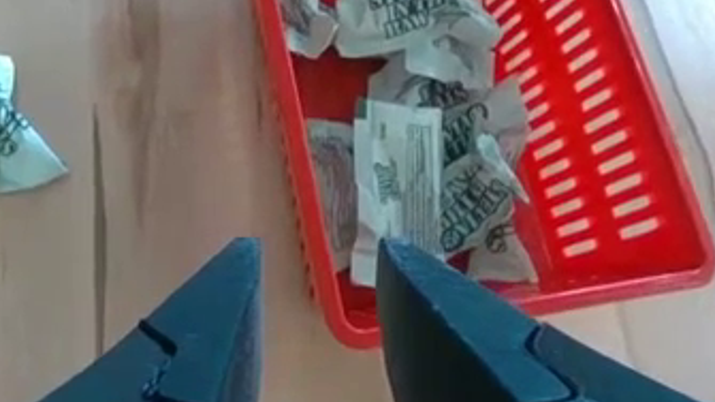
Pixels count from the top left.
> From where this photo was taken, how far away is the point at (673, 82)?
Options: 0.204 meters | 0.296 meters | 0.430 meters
0.296 meters
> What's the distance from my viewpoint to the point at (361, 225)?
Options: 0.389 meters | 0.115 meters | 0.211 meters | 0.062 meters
0.211 meters
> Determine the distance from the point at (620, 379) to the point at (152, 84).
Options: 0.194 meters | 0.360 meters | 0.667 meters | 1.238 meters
0.194 meters
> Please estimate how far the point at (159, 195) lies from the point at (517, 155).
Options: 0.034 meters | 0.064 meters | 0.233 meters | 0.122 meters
0.122 meters
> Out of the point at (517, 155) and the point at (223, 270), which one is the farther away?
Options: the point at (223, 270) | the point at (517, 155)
the point at (517, 155)
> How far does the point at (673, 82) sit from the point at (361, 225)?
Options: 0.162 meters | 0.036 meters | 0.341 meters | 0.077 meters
0.162 meters
